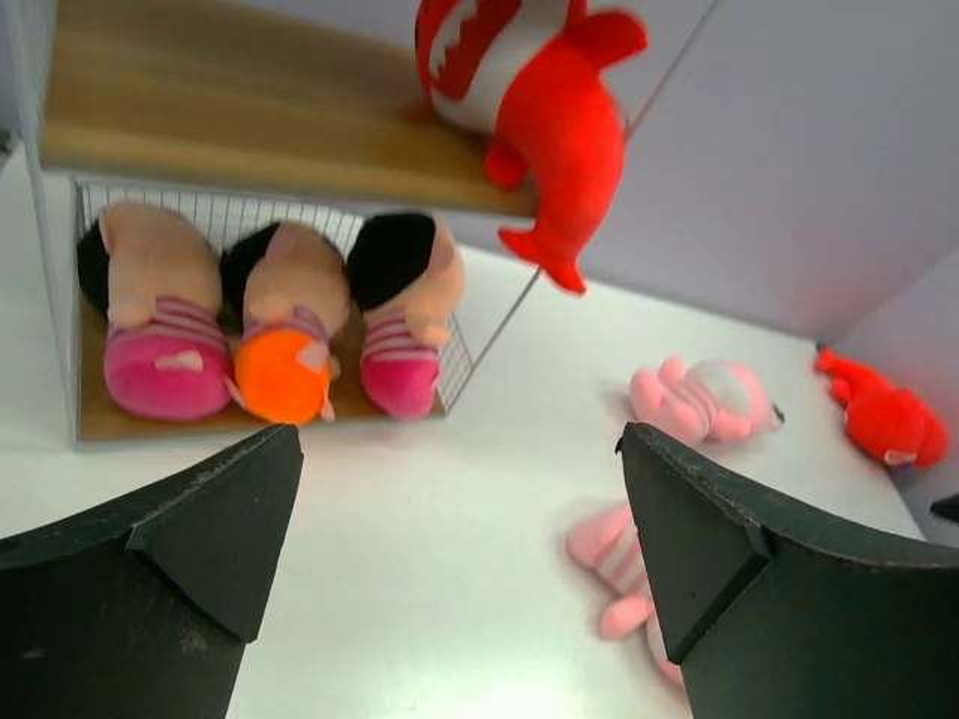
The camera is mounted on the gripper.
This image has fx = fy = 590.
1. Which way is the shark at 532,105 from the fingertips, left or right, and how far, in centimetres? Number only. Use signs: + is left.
-3.4
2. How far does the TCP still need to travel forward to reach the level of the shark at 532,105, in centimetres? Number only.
23.9
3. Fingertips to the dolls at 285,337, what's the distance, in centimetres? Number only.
30.5
